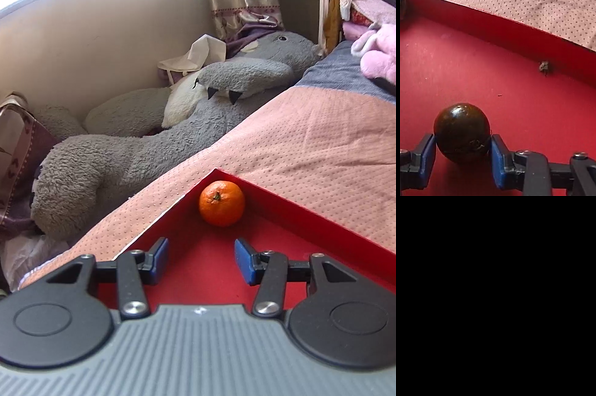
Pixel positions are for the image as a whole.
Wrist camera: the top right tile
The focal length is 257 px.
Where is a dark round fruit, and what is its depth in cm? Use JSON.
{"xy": [463, 138], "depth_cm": 12.8}
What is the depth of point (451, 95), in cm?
21.5
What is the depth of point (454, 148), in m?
0.130
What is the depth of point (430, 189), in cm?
16.1
